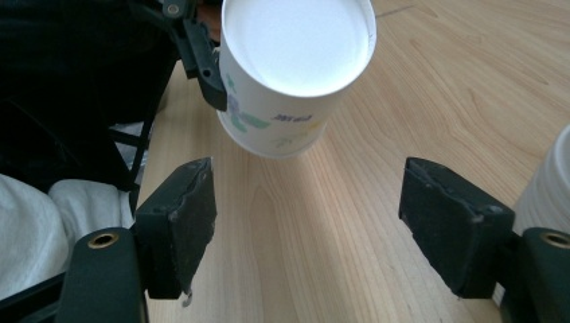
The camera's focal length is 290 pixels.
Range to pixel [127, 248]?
That's 6.2 centimeters.
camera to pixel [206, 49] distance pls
About 13.7 centimeters.
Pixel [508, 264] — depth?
Close to 6.4 centimeters.
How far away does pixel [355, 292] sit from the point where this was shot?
The camera is 19.2 centimeters from pixel [355, 292].
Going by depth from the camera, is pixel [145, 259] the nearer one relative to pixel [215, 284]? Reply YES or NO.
YES.
